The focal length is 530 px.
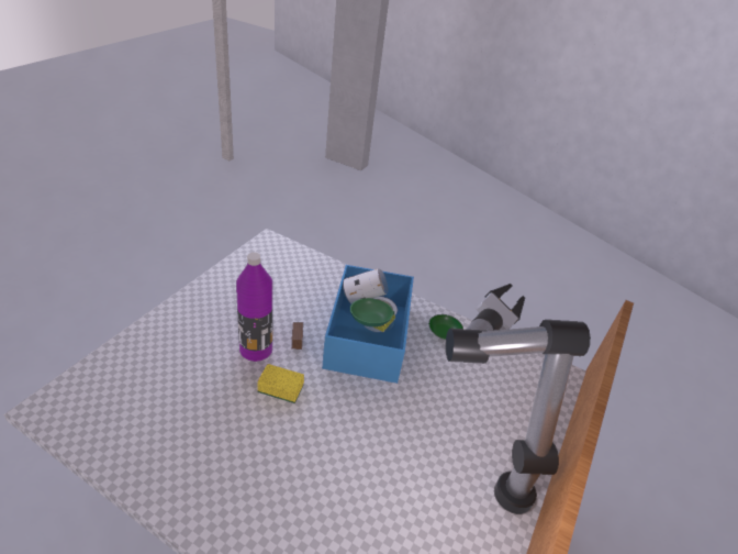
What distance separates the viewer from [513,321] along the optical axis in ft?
3.693

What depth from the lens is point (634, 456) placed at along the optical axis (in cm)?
215.7

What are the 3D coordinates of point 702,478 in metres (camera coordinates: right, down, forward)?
(1.293, 0.785, 2.117)

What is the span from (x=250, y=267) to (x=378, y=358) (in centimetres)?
38.8

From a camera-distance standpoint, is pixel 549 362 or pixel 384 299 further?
pixel 384 299

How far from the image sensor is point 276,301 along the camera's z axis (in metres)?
1.556

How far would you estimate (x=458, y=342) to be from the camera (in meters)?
0.997

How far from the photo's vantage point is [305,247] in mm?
1779

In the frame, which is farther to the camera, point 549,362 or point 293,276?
point 293,276

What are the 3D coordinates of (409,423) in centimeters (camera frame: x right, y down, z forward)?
(9.5, 35.3, 127.9)

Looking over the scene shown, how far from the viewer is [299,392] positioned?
1.299 metres

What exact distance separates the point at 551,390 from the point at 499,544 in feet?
1.140

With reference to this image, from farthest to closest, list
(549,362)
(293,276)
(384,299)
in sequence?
(293,276) > (384,299) > (549,362)

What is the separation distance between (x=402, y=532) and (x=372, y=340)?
53.1 centimetres

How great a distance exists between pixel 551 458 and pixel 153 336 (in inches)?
39.84

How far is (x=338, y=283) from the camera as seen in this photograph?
165.6cm

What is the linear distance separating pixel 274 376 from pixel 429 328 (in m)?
0.472

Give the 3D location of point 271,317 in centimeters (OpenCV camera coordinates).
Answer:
(-24.4, 10.1, 131.7)

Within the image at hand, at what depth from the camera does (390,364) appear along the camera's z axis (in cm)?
133.1

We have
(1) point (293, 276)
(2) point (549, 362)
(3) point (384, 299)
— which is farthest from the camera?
(1) point (293, 276)

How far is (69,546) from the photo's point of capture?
1624 mm

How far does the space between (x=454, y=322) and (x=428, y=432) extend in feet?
1.272
